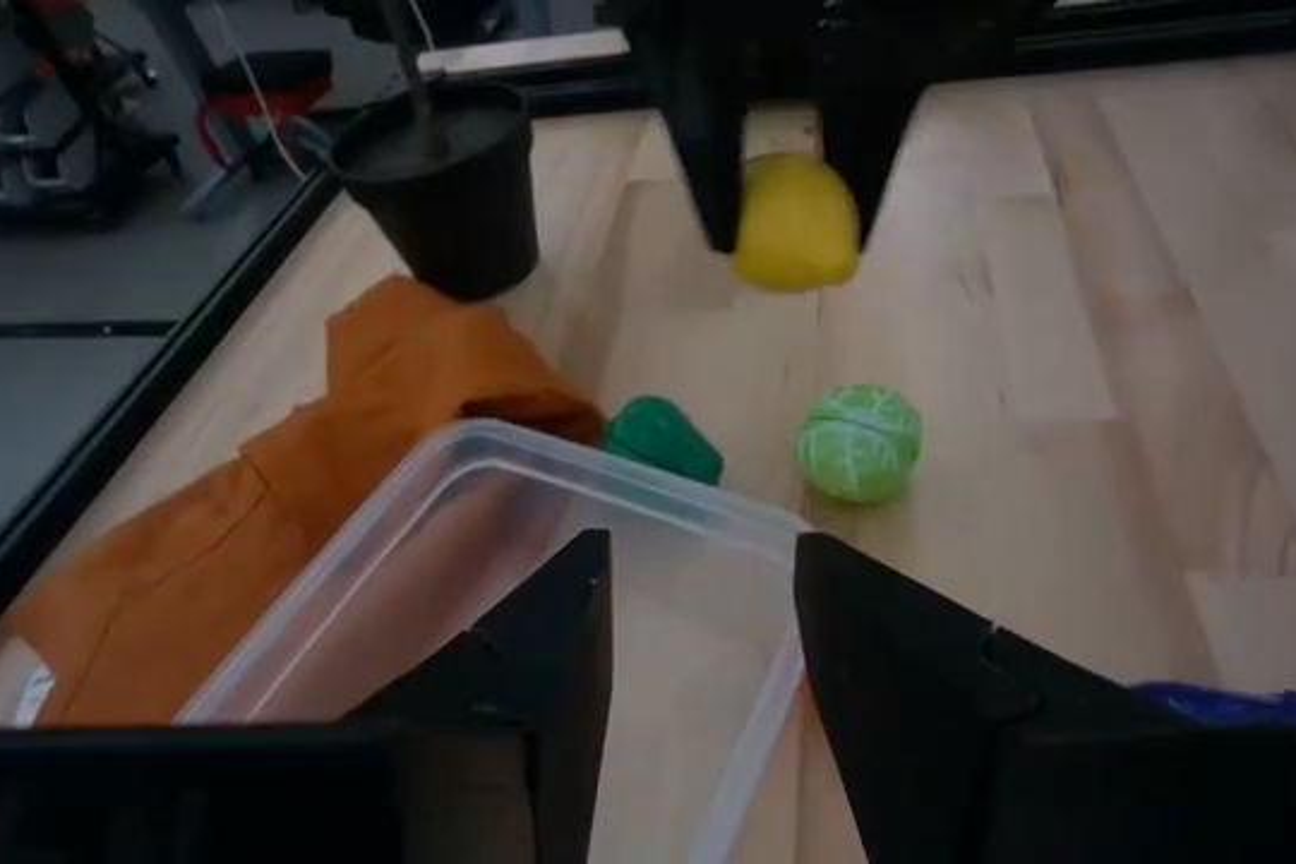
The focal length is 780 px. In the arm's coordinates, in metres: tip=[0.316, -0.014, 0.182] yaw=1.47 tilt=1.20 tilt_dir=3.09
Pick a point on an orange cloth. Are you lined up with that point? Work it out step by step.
Orange cloth: pixel (133, 622)
Where the gripper would land if lowered vertically: below the picture
Offset right in the picture ≈ -0.246 m
Offset up in the picture ≈ 0.123 m
Picture right, in the arm's axes = (cos(yaw), sin(yaw)) = (cos(1.47), sin(1.47)) = (0.101, 0.995)
Picture up, in the arm's axes = (-sin(yaw), cos(yaw)) = (-0.995, 0.101)
Move = offset right × picture right + offset up × picture up = -0.246 × (0.101, 0.995) + 0.123 × (-0.995, 0.101) = (-0.147, -0.232) m
Goal = tip + move = (0.316, -0.014) + (-0.147, -0.232) = (0.169, -0.246) m
Distance to move = √((-0.147)² + (-0.232)²) = 0.275 m
Lined up (within 0.02 m)? 0.275 ≥ 0.02, so no
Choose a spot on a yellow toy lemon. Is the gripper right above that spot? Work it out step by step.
Yellow toy lemon: pixel (800, 224)
Where the gripper would land if lowered vertically: below the picture
Offset right in the picture ≈ 0.035 m
Offset up in the picture ≈ 0.143 m
Picture right, in the arm's axes = (cos(yaw), sin(yaw)) = (cos(1.47), sin(1.47)) = (0.101, 0.995)
Picture up, in the arm's axes = (-sin(yaw), cos(yaw)) = (-0.995, 0.101)
Move = offset right × picture right + offset up × picture up = 0.035 × (0.101, 0.995) + 0.143 × (-0.995, 0.101) = (-0.139, 0.049) m
Goal = tip + move = (0.316, -0.014) + (-0.139, 0.049) = (0.177, 0.035) m
Distance to move = √((-0.139)² + 0.049²) = 0.147 m
Lined up (within 0.02 m)? 0.147 ≥ 0.02, so no
